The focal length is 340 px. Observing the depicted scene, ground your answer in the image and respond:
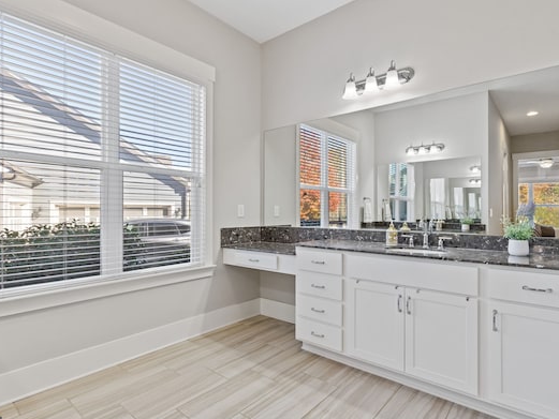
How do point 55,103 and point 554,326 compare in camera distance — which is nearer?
point 554,326

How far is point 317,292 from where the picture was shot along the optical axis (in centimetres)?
253

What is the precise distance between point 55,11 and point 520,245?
3.22 m

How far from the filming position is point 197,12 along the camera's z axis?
9.82 ft

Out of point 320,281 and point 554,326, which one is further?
point 320,281

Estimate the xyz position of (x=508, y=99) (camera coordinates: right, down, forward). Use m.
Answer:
(1.55, -0.75, 2.29)

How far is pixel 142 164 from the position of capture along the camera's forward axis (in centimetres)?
260

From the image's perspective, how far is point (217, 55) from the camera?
3172 mm

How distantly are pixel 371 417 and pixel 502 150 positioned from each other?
1.92 m

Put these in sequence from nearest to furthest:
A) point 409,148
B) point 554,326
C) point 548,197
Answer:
point 554,326, point 548,197, point 409,148

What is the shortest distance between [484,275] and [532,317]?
279 millimetres

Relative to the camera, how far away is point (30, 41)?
6.71 feet

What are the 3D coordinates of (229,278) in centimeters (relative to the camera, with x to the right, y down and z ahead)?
(-50, 68, 332)

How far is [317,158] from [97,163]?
6.27 ft

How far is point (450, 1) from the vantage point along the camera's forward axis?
242 cm

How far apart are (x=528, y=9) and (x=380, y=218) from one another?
66.1 inches

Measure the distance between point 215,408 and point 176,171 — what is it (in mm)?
1802

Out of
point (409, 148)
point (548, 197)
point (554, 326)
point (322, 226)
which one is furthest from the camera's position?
point (322, 226)

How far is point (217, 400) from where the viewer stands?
201 centimetres

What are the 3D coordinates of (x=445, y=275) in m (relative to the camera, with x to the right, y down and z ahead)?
(0.97, 0.39, 1.96)

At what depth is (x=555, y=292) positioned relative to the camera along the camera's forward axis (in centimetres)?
164

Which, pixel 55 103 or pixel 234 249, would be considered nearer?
pixel 55 103

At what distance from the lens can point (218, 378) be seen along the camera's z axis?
7.40 feet
